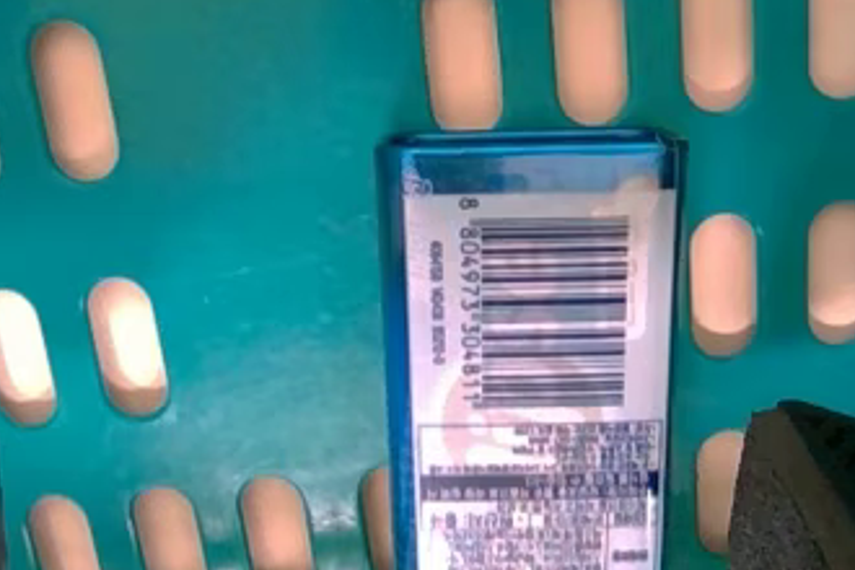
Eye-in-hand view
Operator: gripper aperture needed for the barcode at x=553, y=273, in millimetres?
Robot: 20mm
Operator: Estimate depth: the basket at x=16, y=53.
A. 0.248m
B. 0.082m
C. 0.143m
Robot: C. 0.143m
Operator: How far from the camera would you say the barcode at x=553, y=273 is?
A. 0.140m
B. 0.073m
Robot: A. 0.140m
